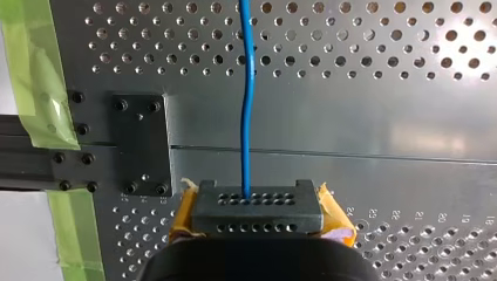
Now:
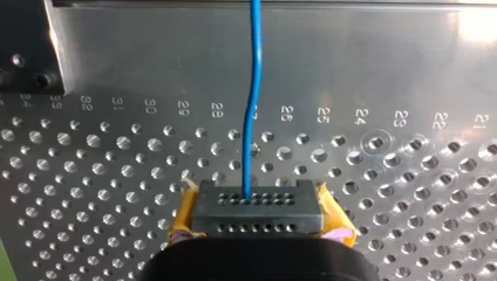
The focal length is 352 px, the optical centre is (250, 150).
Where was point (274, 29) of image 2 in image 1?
[299, 165]
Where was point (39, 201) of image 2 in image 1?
[139, 261]
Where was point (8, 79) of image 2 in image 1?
[136, 187]
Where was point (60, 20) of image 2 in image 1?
[173, 155]
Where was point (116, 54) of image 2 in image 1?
[205, 174]
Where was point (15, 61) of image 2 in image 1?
[143, 178]
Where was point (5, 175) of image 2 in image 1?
[118, 243]
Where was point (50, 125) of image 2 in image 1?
[157, 213]
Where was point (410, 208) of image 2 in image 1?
[383, 266]
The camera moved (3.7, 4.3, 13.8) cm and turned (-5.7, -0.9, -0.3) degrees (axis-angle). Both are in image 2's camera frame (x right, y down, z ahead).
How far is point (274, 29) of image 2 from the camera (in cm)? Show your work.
Same point in image 1: (299, 165)
Lens distortion: small
Corrected for the turn = (299, 165) rotated by (5.7, 0.9, 0.3) degrees = (305, 130)
Disparity in y = 130 − 29 = 101 px
Pixels from centre = 130 − 150 = -20 px
Depth = (focal length × move down − pixels from centre × move ahead) / disparity = (352 × 4.3 − (-20) × 13.8) / 101 = (1513.6 − (-276)) / 101 = 1789.6 / 101 = 17.7 cm
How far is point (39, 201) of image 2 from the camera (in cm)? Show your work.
Same point in image 1: (139, 261)
Lens distortion: small
Corrected for the turn = (139, 261) rotated by (5.7, 0.9, 0.3) degrees = (147, 223)
Disparity in x = 147 − 39 = 108 px
Pixels from centre = 147 − 250 = -103 px
Depth = (focal length × move right − pixels from centre × move ahead) / disparity = (352 × 3.7 − (-103) × 13.8) / 108 = (1302.4 − (-1421.4)) / 108 = 2723.8 / 108 = 25.2 cm
